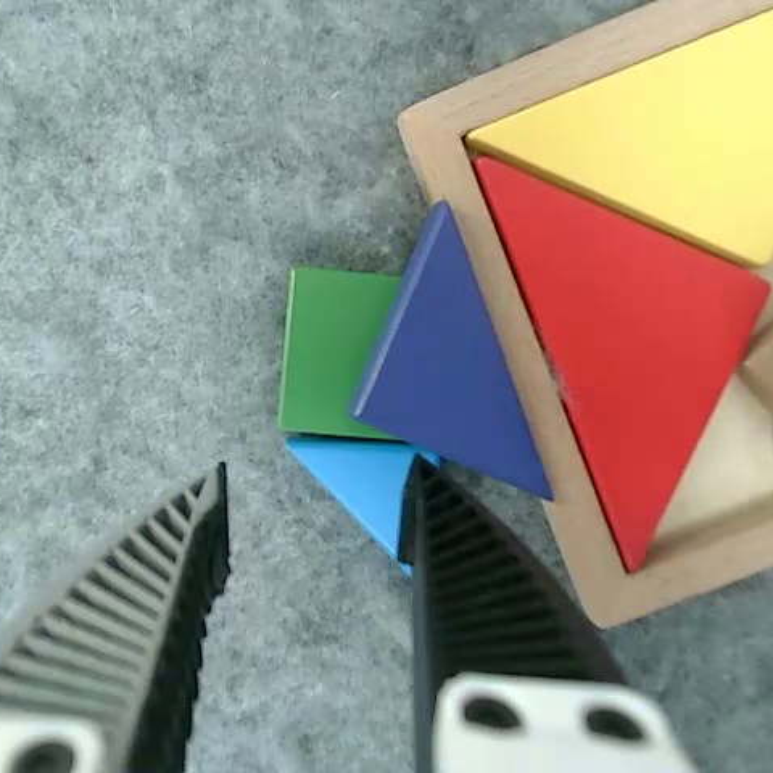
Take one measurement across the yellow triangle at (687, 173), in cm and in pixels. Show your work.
Physical size ≈ 4.1 cm
Edge pixels: (643, 63), (720, 253)
Size in pixels = √((720 − 643)² + (253 − 63)²) = 205 px
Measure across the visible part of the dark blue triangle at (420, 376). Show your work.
Physical size ≈ 3.1 cm
Edge pixels: (353, 400), (500, 348)
Size in pixels = √((500 − 353)² + (400 − 348)²) = 156 px
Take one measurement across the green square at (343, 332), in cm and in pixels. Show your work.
Physical size ≈ 3.4 cm
Edge pixels: (335, 435), (348, 273)
Size in pixels = √((348 − 335)² + (435 − 273)²) = 163 px
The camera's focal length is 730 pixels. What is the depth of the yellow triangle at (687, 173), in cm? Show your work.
Depth = focal length × physical size ÷ size in pixels = 730 × 4.1 ÷ 205 = 14.6 cm
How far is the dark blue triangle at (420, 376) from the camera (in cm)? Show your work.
Depth = focal length × physical size ÷ size in pixels = 730 × 3.1 ÷ 156 = 14.5 cm
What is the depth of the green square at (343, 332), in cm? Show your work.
Depth = focal length × physical size ÷ size in pixels = 730 × 3.4 ÷ 163 = 15.2 cm
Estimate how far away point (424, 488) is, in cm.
11.8
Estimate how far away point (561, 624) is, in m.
0.09
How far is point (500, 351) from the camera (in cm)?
14.8
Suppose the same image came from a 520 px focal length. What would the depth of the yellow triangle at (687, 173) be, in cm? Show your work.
Depth = focal length × physical size ÷ size in pixels = 520 × 4.1 ÷ 205 = 10.4 cm
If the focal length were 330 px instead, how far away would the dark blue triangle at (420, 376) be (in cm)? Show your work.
Depth = focal length × physical size ÷ size in pixels = 330 × 3.1 ÷ 156 = 6.6 cm
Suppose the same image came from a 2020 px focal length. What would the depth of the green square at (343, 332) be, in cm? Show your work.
Depth = focal length × physical size ÷ size in pixels = 2020 × 3.4 ÷ 163 = 42.1 cm
